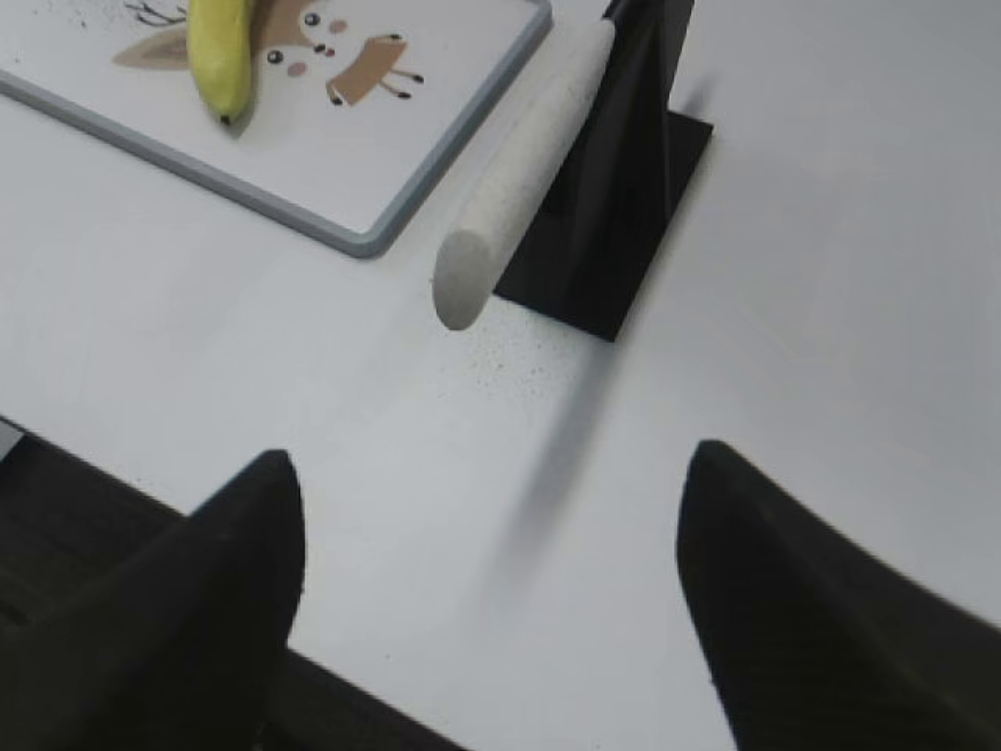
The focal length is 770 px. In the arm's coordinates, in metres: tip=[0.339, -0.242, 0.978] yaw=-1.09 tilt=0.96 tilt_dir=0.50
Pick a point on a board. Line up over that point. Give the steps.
Board: pixel (373, 86)
Spot straight below the gripper: (504, 685)
Offset right in the picture ≈ -0.071 m
Offset up in the picture ≈ 0.324 m
Picture right, in the arm's axes = (cos(yaw), sin(yaw)) = (cos(-1.09), sin(-1.09)) = (0.462, -0.887)
Picture up, in the arm's axes = (-sin(yaw), cos(yaw)) = (0.887, 0.462)
Move = offset right · picture right + offset up · picture up = -0.071 · (0.462, -0.887) + 0.324 · (0.887, 0.462) = (0.255, 0.213) m
Target = tip + move = (0.339, -0.242) + (0.255, 0.213) = (0.594, -0.029) m
Distance to move = √(0.255² + 0.213²) = 0.332 m
Lined up before moving (within 0.02 m)? 0.332 ≥ 0.02, so no
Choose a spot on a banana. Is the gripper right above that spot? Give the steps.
Banana: pixel (221, 61)
Spot straight below the gripper: (504, 685)
Offset right in the picture ≈ -0.150 m
Offset up in the picture ≈ 0.312 m
Picture right, in the arm's axes = (cos(yaw), sin(yaw)) = (cos(-1.09), sin(-1.09)) = (0.462, -0.887)
Picture up, in the arm's axes = (-sin(yaw), cos(yaw)) = (0.887, 0.462)
Move = offset right · picture right + offset up · picture up = -0.150 · (0.462, -0.887) + 0.312 · (0.887, 0.462) = (0.207, 0.277) m
Target = tip + move = (0.339, -0.242) + (0.207, 0.277) = (0.546, 0.035) m
Distance to move = √(0.207² + 0.277²) = 0.346 m
Lined up (within 0.02 m)? 0.346 ≥ 0.02, so no
